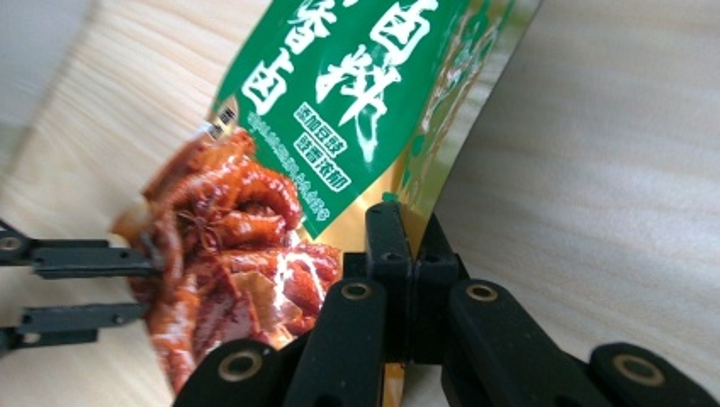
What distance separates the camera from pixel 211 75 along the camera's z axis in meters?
0.191

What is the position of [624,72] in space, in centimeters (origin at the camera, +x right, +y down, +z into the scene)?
(8.1, -4.0, 11.2)

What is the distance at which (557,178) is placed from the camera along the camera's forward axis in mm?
113

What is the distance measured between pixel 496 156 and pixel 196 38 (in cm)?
17.7

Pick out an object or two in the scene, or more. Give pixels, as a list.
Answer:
- packet [340, 102]

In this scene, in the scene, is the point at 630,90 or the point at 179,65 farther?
the point at 179,65

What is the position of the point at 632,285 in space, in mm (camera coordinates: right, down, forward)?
(73, 22, 98)

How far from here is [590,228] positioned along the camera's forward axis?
0.106m

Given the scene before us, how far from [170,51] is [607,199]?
0.226 metres

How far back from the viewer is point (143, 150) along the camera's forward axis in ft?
0.654

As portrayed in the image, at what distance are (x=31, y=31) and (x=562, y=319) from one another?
1.073 feet

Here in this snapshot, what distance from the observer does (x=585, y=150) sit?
0.111 metres

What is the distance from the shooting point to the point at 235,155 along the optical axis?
0.488 feet

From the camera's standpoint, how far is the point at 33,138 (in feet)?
0.820

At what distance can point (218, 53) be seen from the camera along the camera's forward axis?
0.194 metres

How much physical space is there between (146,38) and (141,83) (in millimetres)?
33

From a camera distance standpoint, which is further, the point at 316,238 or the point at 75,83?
the point at 75,83
